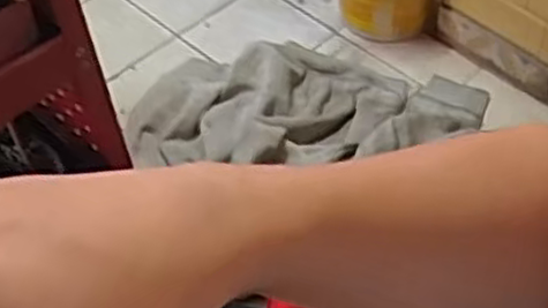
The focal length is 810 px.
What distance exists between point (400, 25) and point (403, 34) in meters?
0.017

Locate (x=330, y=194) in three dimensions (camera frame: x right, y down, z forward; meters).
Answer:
(0.020, 0.014, 0.279)

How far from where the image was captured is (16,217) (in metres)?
0.215

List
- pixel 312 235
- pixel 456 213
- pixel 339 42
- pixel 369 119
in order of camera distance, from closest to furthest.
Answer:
pixel 312 235 < pixel 456 213 < pixel 369 119 < pixel 339 42

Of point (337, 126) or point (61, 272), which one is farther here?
point (337, 126)

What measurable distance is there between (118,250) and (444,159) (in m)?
0.166

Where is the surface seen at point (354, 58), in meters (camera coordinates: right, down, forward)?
(0.132, -0.156, 1.304)

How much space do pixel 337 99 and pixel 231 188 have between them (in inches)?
38.59

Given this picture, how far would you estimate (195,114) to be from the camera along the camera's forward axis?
4.039 feet

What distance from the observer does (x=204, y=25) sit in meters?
1.373

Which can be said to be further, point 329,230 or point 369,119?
point 369,119

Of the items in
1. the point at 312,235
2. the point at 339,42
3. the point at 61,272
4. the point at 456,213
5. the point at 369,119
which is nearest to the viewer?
the point at 61,272

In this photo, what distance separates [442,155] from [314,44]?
3.386 ft

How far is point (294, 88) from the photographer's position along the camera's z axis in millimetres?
1258

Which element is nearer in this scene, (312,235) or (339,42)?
(312,235)

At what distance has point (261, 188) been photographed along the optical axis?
0.876 ft

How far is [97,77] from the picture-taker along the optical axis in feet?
2.855

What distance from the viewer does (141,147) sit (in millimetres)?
1203

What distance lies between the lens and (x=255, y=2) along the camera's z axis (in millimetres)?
1403

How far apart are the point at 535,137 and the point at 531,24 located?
0.849 meters

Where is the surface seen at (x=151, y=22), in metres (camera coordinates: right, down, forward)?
(-0.209, -0.228, 1.406)

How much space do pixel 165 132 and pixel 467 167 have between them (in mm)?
910

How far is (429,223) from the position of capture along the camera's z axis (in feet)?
1.017
